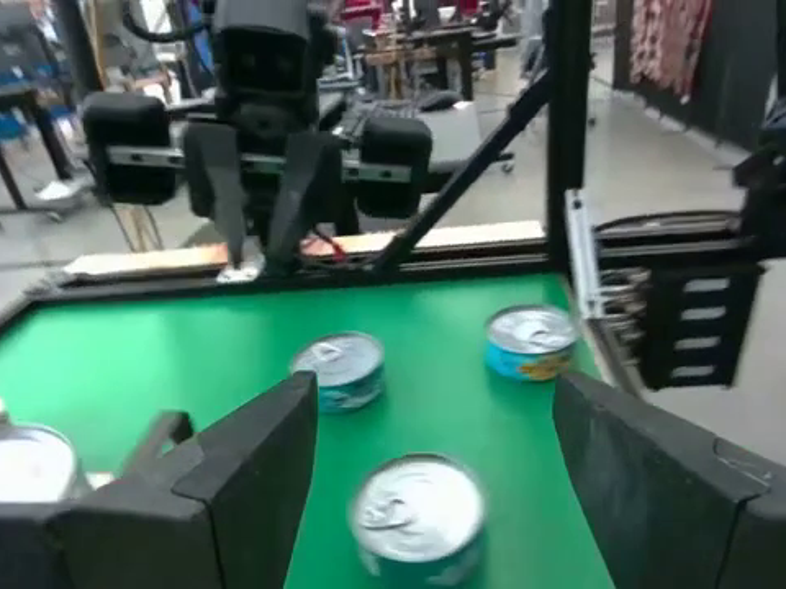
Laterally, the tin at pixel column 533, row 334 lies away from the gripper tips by five inches to the right.
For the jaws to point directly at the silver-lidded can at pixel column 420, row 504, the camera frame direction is down.
